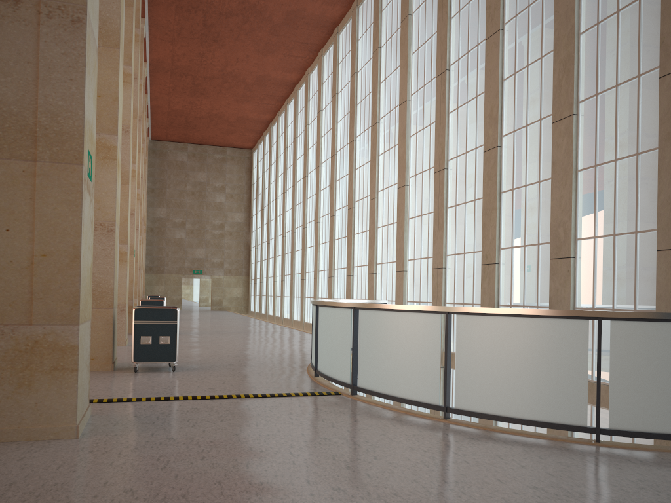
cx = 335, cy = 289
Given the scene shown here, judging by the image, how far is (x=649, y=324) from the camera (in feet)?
24.7

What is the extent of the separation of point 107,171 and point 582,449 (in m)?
11.7

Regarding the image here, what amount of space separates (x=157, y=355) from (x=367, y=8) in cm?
2253

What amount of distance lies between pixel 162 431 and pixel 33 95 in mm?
4666

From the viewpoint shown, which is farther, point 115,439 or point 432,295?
point 432,295

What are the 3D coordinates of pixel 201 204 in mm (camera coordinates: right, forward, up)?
(-14020, 60667, 8948)

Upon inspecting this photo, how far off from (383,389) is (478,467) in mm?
3674

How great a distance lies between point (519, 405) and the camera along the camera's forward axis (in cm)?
823

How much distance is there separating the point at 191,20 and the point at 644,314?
106 ft

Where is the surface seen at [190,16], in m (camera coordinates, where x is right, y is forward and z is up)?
(-8.11, 32.39, 15.28)

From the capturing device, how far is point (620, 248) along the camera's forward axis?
42.1 ft

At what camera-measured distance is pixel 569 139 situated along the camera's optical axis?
14.3 m

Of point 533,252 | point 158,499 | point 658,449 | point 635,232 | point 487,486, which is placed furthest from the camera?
point 533,252

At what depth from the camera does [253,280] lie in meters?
60.4

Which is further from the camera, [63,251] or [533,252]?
[533,252]

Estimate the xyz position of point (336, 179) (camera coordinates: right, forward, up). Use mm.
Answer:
(56, 33124, 6308)

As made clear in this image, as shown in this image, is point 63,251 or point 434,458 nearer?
point 434,458

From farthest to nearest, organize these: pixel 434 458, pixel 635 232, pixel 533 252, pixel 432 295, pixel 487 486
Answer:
pixel 432 295
pixel 533 252
pixel 635 232
pixel 434 458
pixel 487 486

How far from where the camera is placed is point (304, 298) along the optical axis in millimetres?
39314

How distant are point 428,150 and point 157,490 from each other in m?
18.7

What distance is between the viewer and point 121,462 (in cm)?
643

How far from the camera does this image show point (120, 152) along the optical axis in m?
14.8

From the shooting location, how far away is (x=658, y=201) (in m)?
11.7
